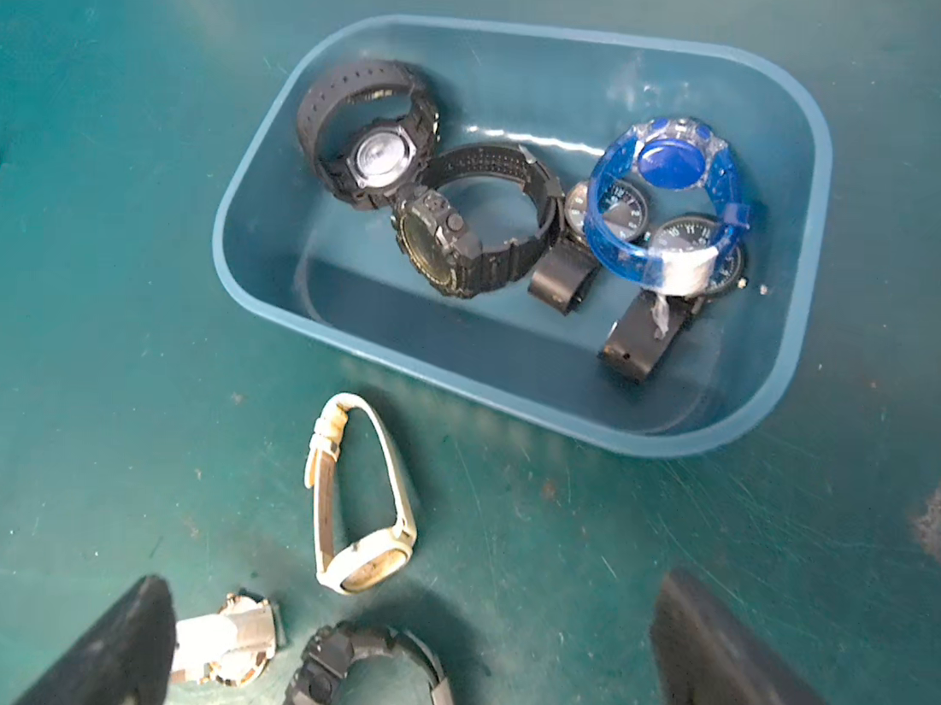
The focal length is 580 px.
The blue watch seen at (681, 156) lies at roughly 26.6cm from the camera.
Edge to edge, the blue watch seen at (681, 156) spans 6.8cm.
The z-distance from the camera to the chunky watch seen at (561, 278) is 26.7cm.
